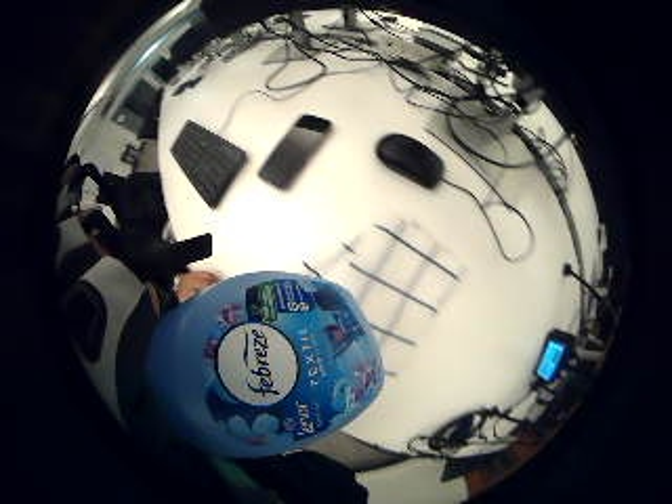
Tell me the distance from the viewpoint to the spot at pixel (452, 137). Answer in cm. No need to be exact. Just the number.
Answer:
21
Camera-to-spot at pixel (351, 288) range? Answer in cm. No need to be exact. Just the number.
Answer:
21
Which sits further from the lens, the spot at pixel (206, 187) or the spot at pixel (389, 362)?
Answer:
spot at pixel (206, 187)
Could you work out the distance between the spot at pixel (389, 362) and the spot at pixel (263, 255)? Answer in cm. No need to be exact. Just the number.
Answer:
25
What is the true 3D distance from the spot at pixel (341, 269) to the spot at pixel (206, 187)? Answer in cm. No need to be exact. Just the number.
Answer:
30
